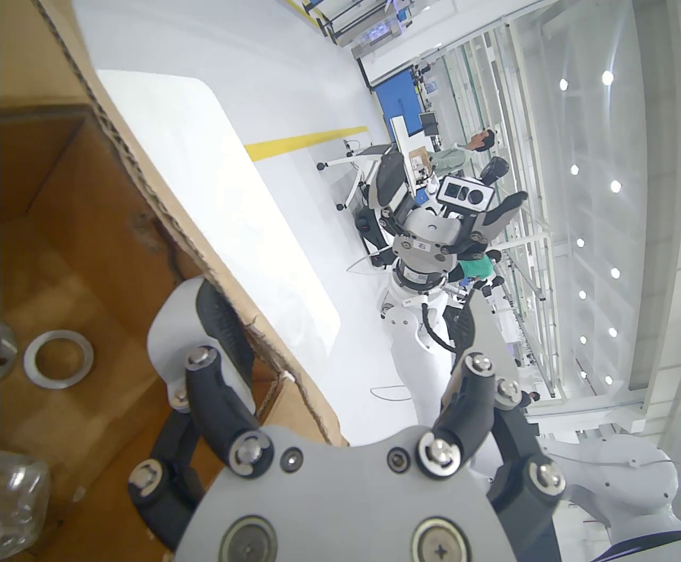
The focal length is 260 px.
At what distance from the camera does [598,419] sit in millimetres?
6732

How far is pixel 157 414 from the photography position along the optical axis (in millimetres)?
265

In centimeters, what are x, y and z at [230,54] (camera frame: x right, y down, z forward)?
(-76.5, -148.1, 156.6)

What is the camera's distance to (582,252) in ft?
23.54

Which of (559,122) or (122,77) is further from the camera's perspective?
(559,122)

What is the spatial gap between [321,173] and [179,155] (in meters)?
2.12

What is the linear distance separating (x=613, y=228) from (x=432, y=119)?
6258mm

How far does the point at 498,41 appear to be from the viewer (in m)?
5.84

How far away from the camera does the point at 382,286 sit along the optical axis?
3.05m

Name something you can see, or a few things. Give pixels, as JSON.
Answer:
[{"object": "box floor", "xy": [50, 292]}, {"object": "ring", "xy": [59, 359]}, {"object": "bottle", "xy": [21, 489]}]

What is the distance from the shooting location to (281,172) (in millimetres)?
1750

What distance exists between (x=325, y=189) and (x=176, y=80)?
6.546 ft

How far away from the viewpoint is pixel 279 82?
206.9 centimetres

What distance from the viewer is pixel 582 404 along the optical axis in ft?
22.66

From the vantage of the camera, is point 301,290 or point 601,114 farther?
point 601,114

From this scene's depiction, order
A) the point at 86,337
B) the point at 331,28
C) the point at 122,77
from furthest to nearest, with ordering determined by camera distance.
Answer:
1. the point at 331,28
2. the point at 122,77
3. the point at 86,337

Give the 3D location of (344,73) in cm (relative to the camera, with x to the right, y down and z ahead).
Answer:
(-5.4, -339.3, 401.5)

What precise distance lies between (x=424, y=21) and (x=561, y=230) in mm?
7004
